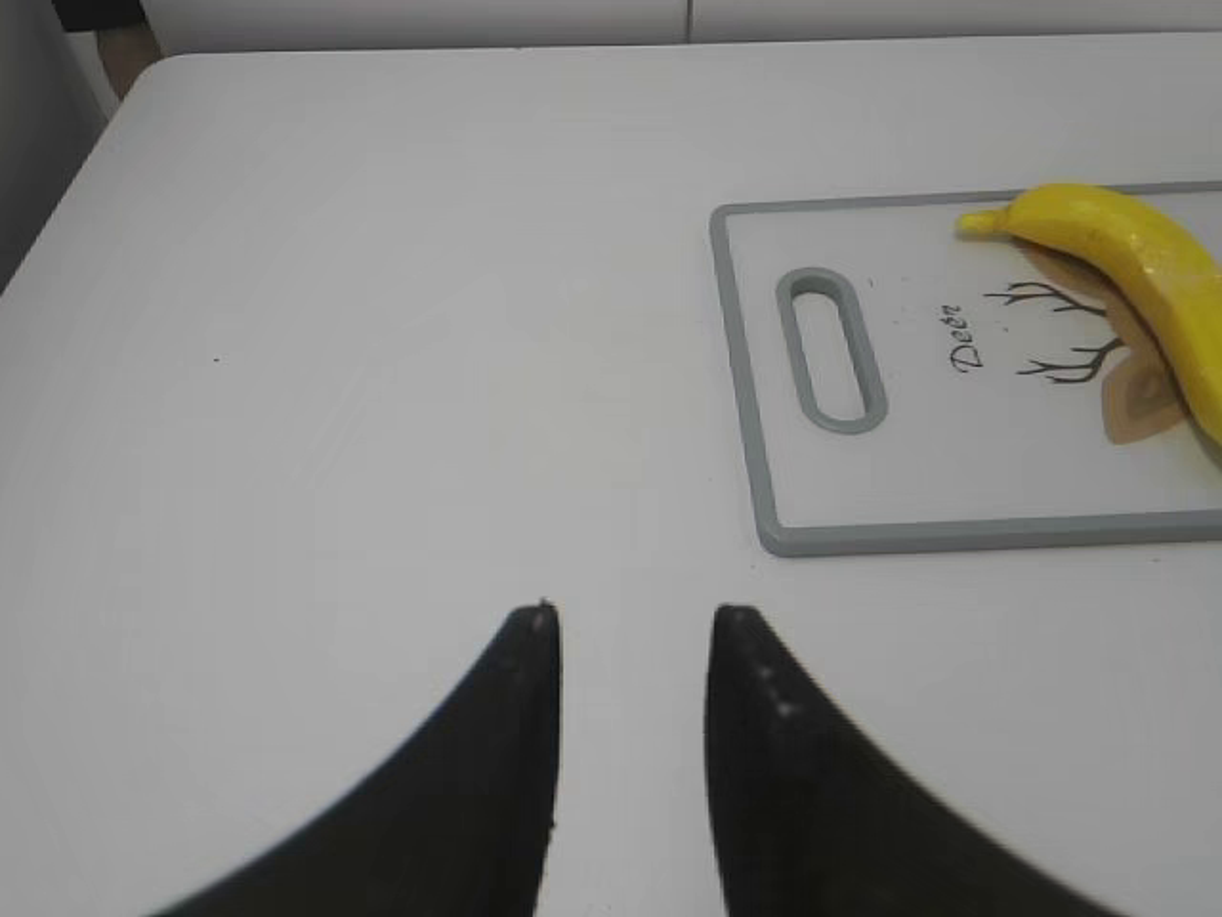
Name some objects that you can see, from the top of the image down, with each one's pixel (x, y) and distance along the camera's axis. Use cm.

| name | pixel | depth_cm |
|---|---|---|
| yellow banana | [1175, 285] | 43.5 |
| white cutting board | [1018, 388] | 43.6 |

